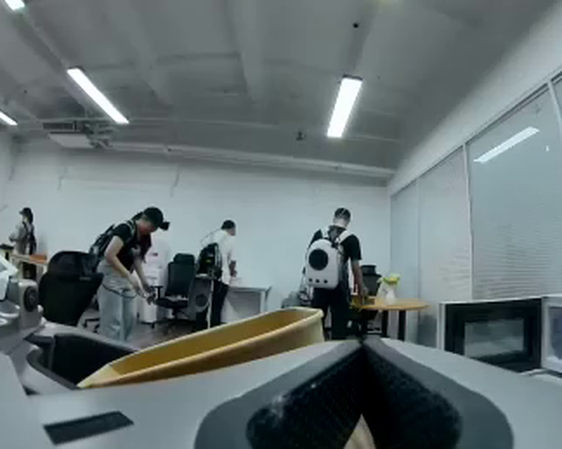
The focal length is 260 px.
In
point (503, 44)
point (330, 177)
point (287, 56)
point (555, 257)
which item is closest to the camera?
point (555, 257)

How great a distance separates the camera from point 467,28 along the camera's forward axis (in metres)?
1.83

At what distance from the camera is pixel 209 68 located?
3.51m

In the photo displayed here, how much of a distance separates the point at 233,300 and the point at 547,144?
4.18 meters

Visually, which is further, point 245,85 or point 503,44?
point 245,85

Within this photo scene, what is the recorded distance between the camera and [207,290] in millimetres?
3204

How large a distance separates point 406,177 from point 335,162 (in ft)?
4.09

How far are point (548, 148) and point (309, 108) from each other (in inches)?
138.19

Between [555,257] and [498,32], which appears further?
[498,32]

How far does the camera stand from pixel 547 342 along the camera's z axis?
0.49 meters

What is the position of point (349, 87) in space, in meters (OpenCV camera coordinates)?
(0.599, -1.324, 2.283)

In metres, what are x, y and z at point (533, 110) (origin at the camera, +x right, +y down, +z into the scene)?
(1.686, -0.811, 1.167)

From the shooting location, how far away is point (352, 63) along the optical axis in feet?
9.23

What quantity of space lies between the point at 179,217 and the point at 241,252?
3.809ft

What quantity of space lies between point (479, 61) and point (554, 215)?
5.642 feet

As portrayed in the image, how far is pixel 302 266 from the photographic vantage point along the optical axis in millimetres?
4069

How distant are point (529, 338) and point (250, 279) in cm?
376.7

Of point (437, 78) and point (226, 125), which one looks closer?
point (437, 78)

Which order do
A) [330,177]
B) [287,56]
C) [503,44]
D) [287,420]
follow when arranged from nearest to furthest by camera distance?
1. [287,420]
2. [503,44]
3. [287,56]
4. [330,177]

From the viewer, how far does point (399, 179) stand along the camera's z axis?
3648mm

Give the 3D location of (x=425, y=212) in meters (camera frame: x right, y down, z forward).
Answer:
(1.699, -0.135, 2.793)

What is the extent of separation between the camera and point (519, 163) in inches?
52.49

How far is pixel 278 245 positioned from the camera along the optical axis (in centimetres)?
414.4
